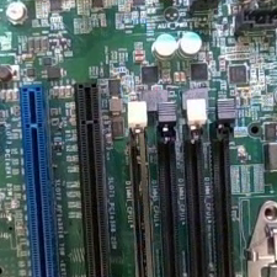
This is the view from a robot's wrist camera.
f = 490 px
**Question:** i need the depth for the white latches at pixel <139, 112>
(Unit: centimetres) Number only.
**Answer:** 17.3

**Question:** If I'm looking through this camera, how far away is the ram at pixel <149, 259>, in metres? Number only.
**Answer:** 0.182

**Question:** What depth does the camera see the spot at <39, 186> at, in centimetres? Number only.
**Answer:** 18.1

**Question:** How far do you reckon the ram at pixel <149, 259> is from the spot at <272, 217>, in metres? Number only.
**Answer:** 0.051

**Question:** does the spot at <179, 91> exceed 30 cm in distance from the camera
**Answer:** No.

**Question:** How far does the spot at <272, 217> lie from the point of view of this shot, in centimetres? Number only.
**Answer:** 18.9

